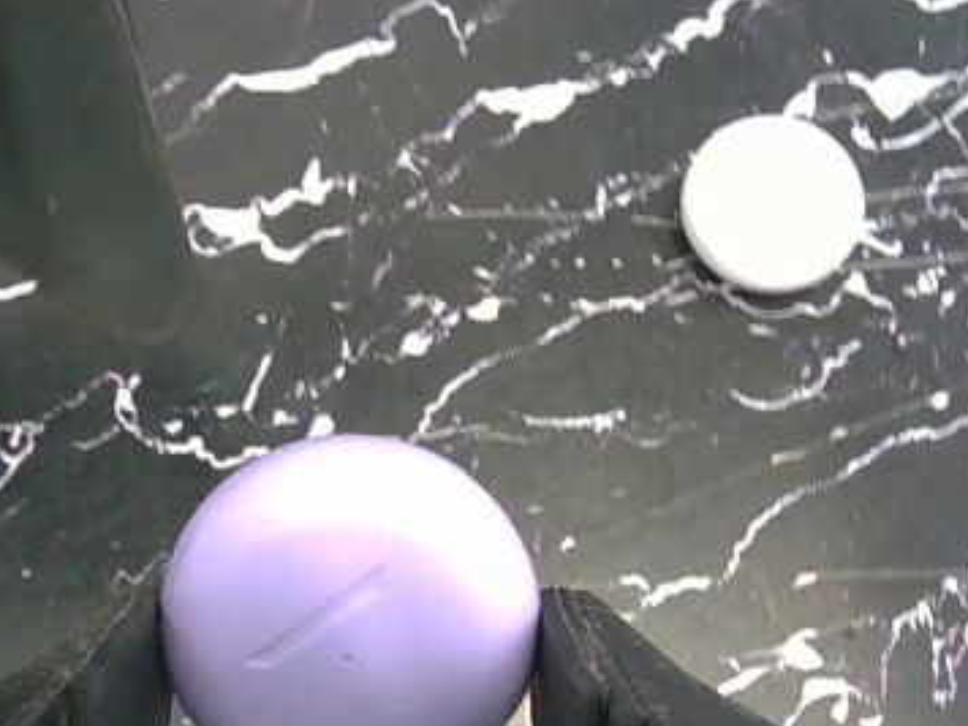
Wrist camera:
(1) Which thirds line could the round white case at pixel (773, 205) reach without crossing the centre of the frame: right or left?
Solution: right
(2) Hooking the round white case at pixel (773, 205) and towing it rightward across the picture would take it which way, away from the centre or toward the centre?
Solution: away from the centre
